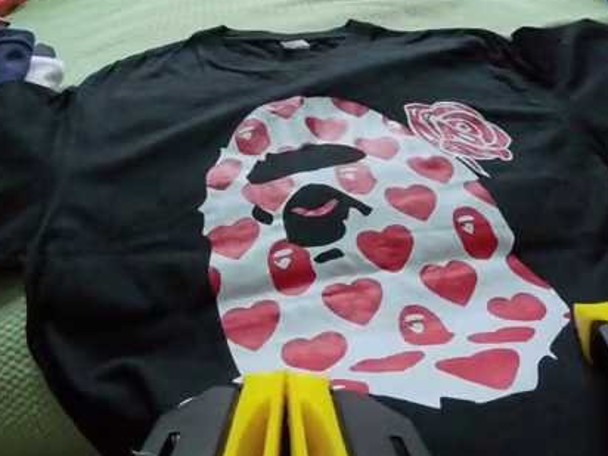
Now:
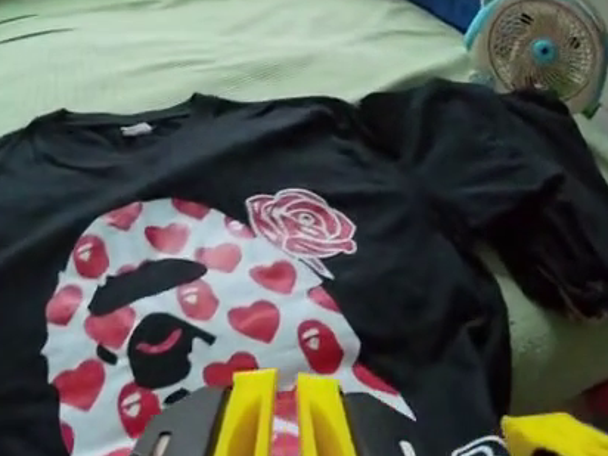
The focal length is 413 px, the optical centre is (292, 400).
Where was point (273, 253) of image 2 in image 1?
[430, 149]
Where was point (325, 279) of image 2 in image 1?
[481, 177]
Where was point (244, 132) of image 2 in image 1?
[400, 52]
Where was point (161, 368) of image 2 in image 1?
[315, 229]
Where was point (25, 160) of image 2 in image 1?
[188, 63]
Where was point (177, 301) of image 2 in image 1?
[335, 177]
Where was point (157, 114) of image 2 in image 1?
[314, 35]
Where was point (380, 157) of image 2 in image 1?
[534, 84]
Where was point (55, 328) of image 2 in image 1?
[213, 191]
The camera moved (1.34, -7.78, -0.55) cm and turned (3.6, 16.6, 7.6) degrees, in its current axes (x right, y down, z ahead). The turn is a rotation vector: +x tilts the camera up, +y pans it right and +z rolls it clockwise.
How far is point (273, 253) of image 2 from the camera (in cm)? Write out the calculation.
Same point in image 1: (430, 149)
Lens distortion: too large to triangulate
Depth by eye: about 34.8 cm
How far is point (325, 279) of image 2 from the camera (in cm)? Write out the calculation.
Same point in image 1: (481, 177)
Lens distortion: too large to triangulate
Depth by eye: about 34.3 cm
